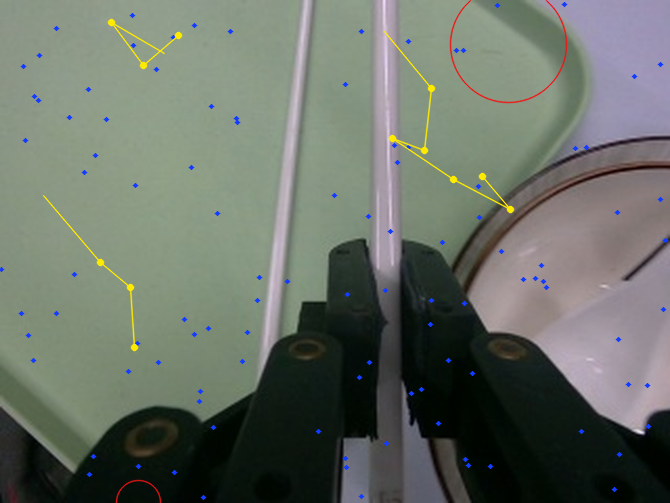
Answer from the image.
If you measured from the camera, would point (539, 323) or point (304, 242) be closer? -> Point (539, 323)
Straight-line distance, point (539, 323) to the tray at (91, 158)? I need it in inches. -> 7.6 inches
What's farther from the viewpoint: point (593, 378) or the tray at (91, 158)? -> The tray at (91, 158)
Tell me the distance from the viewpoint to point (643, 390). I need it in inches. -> 6.0 inches
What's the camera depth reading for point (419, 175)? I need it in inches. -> 7.4 inches
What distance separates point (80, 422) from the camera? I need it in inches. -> 7.4 inches
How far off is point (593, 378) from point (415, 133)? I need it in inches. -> 4.5 inches
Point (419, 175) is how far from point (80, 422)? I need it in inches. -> 6.8 inches
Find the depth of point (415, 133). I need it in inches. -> 7.5 inches
